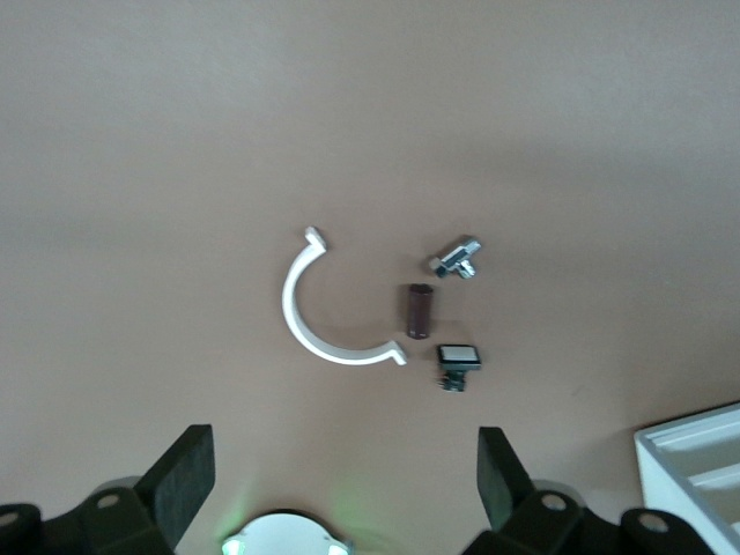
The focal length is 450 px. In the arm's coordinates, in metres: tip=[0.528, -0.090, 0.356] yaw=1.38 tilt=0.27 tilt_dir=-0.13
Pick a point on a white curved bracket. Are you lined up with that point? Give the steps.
White curved bracket: pixel (340, 355)
Spot straight below the gripper: (358, 224)
Error right in the image ≈ -0.027 m
Error up in the image ≈ -0.161 m
Image right, in the arm's axes = (cos(yaw), sin(yaw)) = (cos(1.38), sin(1.38)) = (0.190, 0.982)
Image up, in the arm's axes = (-sin(yaw), cos(yaw)) = (-0.982, 0.190)
Move = error right × image right + error up × image up = -0.027 × (0.190, 0.982) + (-0.161) × (-0.982, 0.190) = (0.153, -0.057) m
Target = tip + move = (0.528, -0.090) + (0.153, -0.057) = (0.681, -0.147) m
Distance to move = √(0.153² + (-0.057)²) = 0.163 m
Lined up (within 0.02 m)? 0.163 ≥ 0.02, so no
